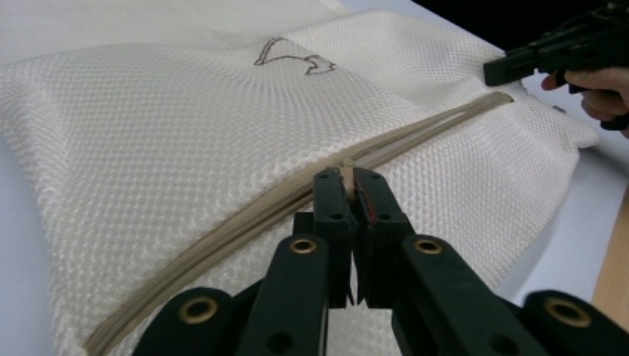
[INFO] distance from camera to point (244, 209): 134 millimeters
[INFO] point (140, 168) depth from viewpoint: 160 millimeters
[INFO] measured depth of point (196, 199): 138 millimeters
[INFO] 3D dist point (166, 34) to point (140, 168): 208 millimeters
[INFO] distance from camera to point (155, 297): 102 millimeters
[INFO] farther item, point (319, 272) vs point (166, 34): point (166, 34)
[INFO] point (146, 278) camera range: 109 millimeters
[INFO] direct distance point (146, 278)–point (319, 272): 75 millimeters
